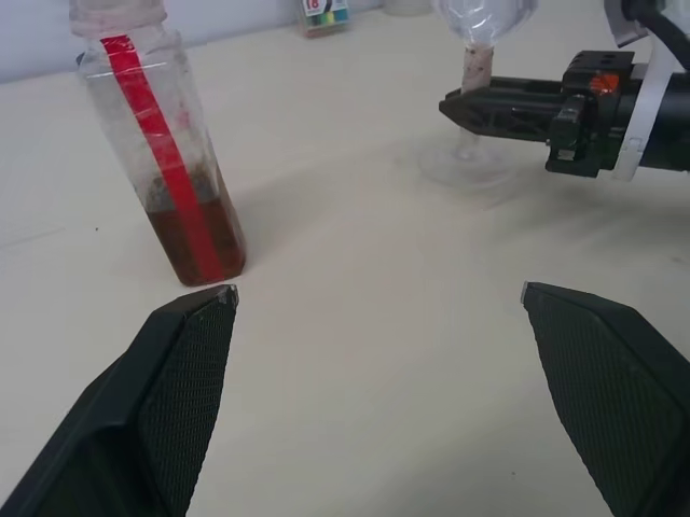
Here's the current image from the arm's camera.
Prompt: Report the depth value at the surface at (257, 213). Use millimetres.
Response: 312 mm

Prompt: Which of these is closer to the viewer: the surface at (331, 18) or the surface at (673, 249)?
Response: The surface at (673, 249)

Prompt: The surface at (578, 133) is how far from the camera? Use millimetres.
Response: 216 mm

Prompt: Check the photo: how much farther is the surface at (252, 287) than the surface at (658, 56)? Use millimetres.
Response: 62 mm

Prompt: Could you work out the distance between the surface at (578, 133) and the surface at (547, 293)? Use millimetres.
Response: 162 mm

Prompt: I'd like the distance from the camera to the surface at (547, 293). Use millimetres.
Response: 93 mm

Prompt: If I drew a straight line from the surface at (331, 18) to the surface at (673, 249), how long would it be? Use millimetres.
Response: 517 mm

